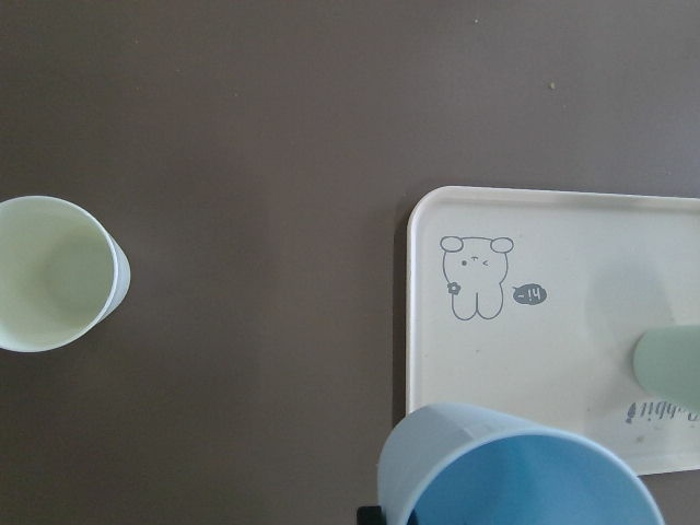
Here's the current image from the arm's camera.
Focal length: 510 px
Which is the far one, the surface at 166,172 or the surface at 590,208? Format: JSON
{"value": "surface at 590,208"}
Tell me how far into the scene the surface at 245,337 sits, measured from the camera. Use centimetres. Round it. Format: JSON
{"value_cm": 35}
Estimate the real-world distance between the surface at 245,337 and the surface at 248,202. Use centimetres. Round it. Format: JSON
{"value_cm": 9}
